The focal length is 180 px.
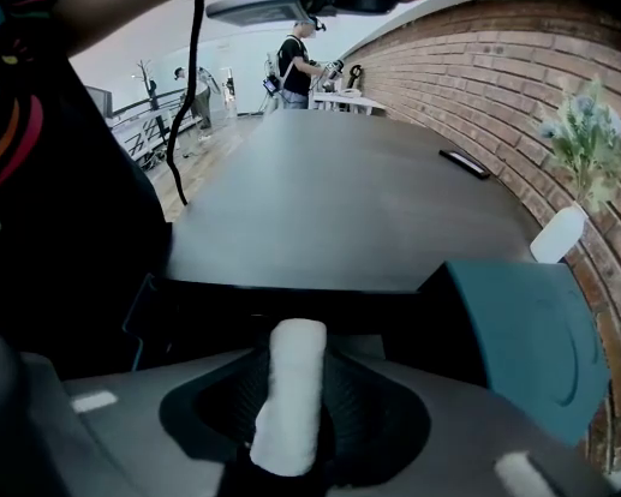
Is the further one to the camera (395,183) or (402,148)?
(402,148)

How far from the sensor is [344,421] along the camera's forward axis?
0.069 metres

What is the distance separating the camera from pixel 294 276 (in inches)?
6.60

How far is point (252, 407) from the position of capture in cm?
7.1

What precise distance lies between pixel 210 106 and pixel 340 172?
5325mm

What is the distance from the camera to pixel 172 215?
137.3 cm

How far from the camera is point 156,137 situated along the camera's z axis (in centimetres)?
260.8

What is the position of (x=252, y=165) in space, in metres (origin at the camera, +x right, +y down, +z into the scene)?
(-0.108, -0.162, 0.323)

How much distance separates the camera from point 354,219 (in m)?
0.229

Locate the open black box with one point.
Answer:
(186, 310)

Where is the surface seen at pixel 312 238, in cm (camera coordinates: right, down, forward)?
(0.3, -1.1, 20.2)

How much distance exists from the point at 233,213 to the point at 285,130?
1.361ft

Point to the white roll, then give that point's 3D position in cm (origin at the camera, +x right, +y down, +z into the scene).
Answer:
[288,417], at (-1.1, 9.2, 7.5)

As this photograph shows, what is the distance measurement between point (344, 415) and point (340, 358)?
3.2cm

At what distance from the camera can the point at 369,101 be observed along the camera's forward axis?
142.3 cm

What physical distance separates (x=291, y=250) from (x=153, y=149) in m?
4.151

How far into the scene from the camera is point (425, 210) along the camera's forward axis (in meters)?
0.255

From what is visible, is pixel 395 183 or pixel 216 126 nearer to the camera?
pixel 395 183

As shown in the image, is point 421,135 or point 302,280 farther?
point 421,135
